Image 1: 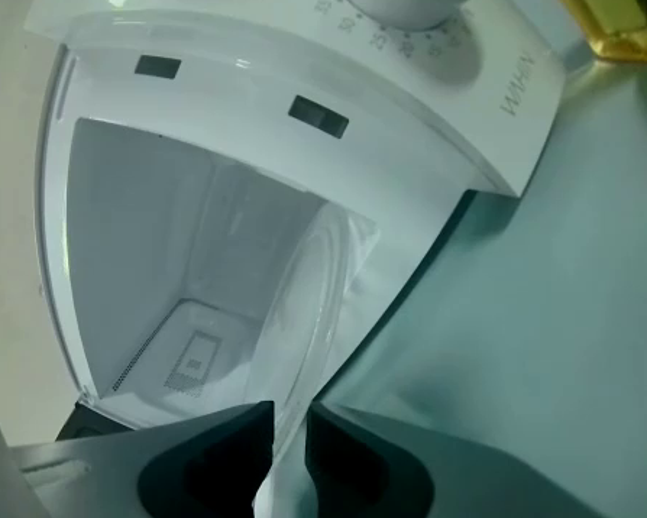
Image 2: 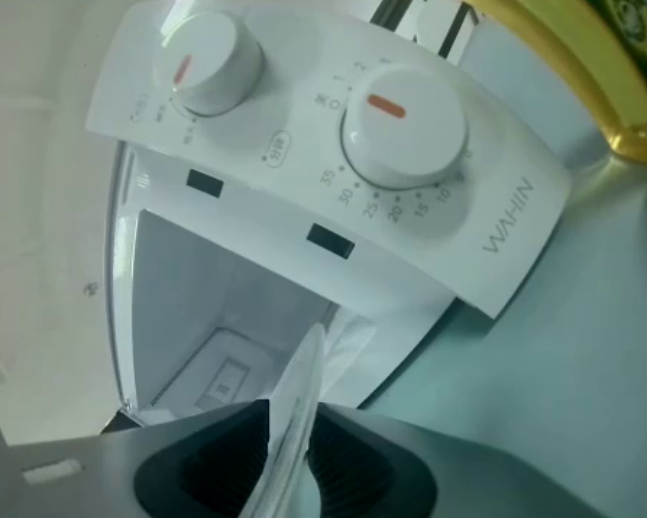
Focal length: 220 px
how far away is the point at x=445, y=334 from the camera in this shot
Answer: The camera is 5.0 in from the point at x=445, y=334.
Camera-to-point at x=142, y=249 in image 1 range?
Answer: Somewhere near 7.7 in.
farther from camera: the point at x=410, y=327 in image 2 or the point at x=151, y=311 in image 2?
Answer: The point at x=151, y=311 in image 2.
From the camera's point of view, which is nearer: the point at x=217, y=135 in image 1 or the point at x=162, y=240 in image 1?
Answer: Pretty sure it's the point at x=217, y=135 in image 1.
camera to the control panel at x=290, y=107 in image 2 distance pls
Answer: Around 2.9 in.
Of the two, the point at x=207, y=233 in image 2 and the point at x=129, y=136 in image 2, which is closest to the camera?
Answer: The point at x=129, y=136 in image 2 is the nearer one.
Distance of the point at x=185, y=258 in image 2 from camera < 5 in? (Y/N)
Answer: N
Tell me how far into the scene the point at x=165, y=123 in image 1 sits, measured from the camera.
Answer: The depth is 3.1 in.
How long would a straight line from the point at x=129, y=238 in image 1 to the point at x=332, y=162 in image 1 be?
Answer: Straight line: 7.9 in.
